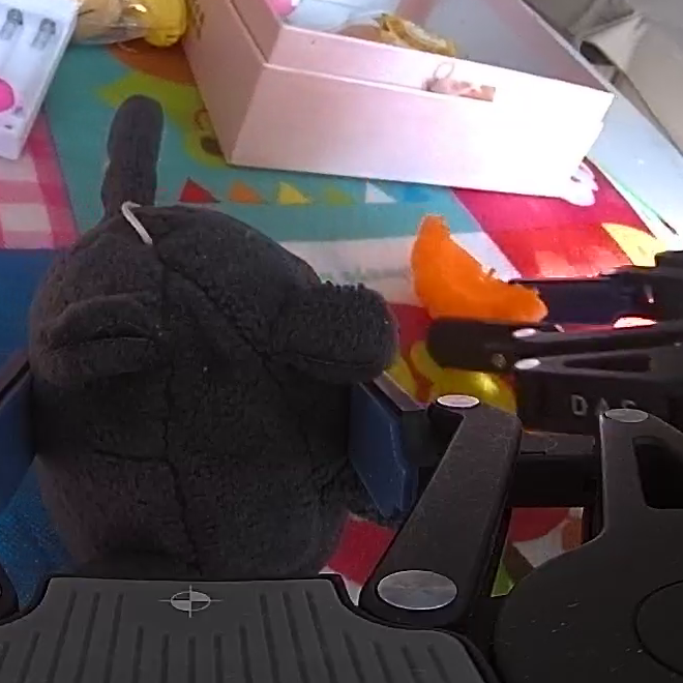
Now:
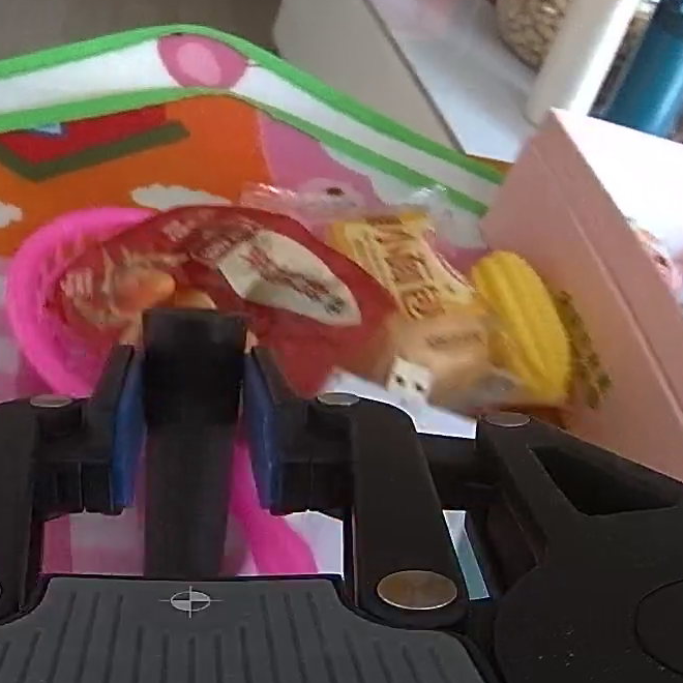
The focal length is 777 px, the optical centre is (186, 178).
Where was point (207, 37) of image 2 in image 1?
out of view
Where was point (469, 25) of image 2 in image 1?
out of view
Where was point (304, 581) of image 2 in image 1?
on the gripper
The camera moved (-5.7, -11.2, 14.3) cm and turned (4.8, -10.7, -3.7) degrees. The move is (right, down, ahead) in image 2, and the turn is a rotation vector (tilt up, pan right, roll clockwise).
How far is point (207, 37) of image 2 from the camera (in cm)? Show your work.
Match in image 1: out of view, so can't triangulate
Depth ≈ 40.0 cm
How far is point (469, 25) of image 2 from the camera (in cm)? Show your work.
Match in image 1: out of view, so can't triangulate
Depth ≈ 96.2 cm
